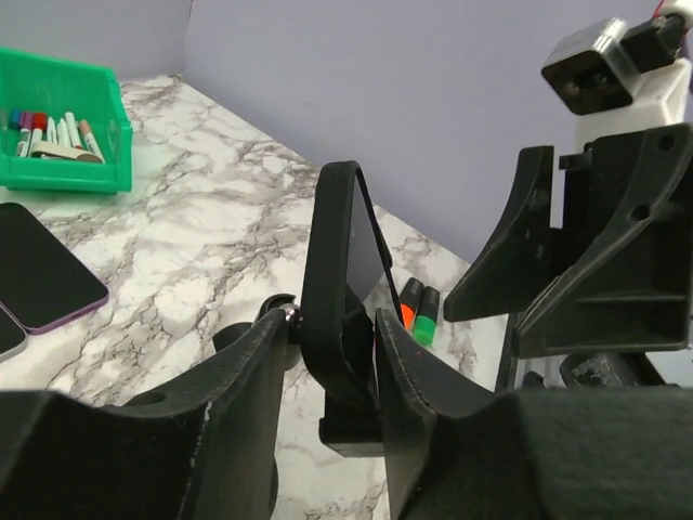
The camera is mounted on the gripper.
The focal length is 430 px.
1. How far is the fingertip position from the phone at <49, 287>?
Roughly 32.7 cm.
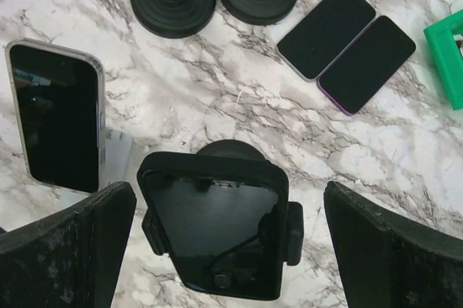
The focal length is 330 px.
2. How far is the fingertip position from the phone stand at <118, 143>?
Roughly 28.7 cm.
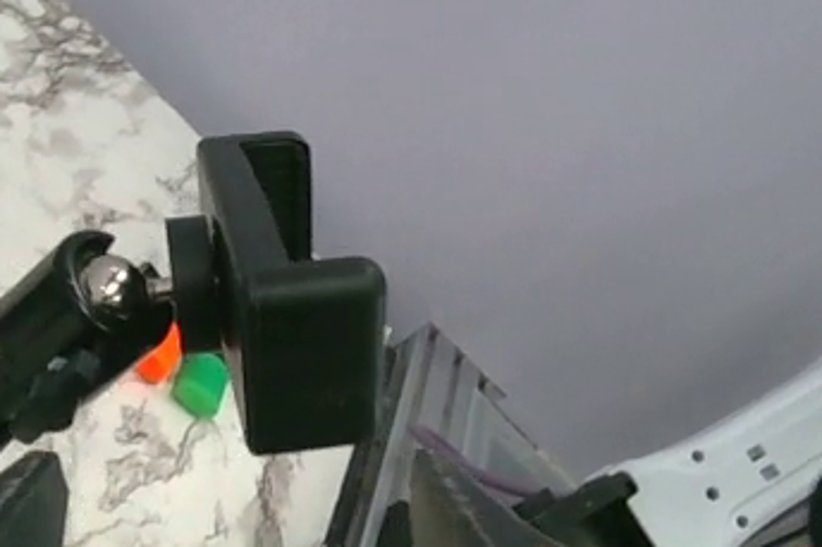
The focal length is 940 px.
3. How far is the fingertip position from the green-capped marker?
Roughly 34.7 cm.
